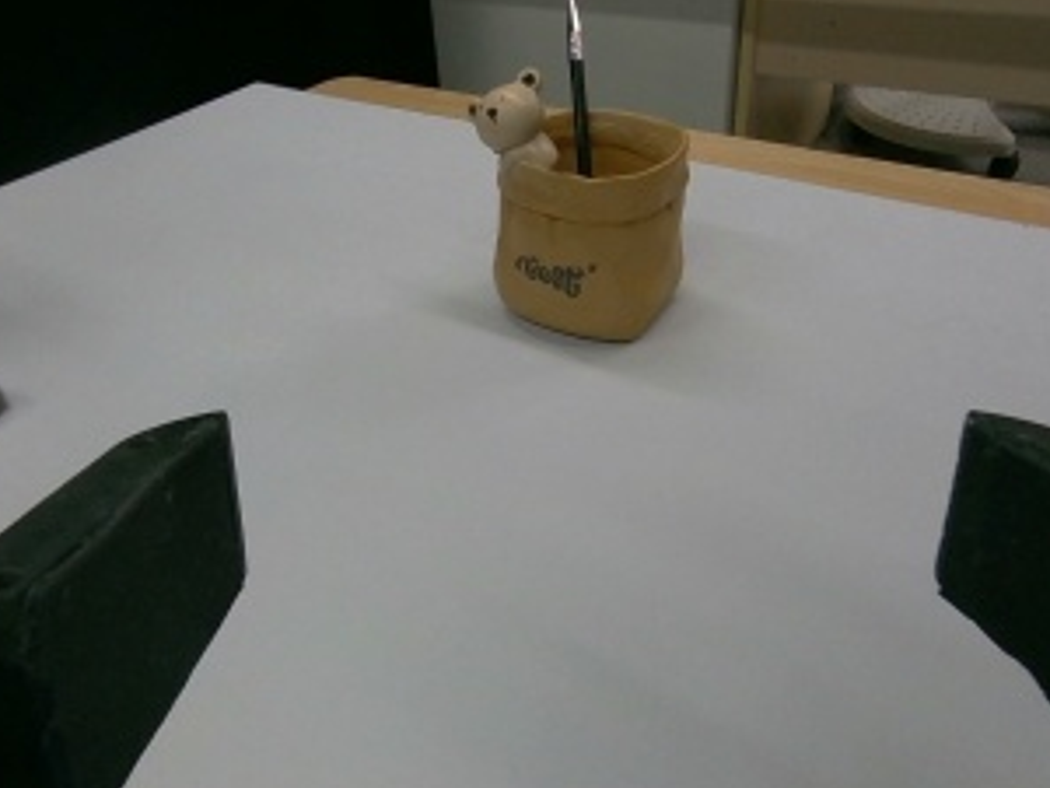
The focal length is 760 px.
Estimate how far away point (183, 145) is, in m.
0.569
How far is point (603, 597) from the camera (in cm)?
23.0
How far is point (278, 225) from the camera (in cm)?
45.1
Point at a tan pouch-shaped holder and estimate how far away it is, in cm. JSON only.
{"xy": [589, 225], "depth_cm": 29.4}
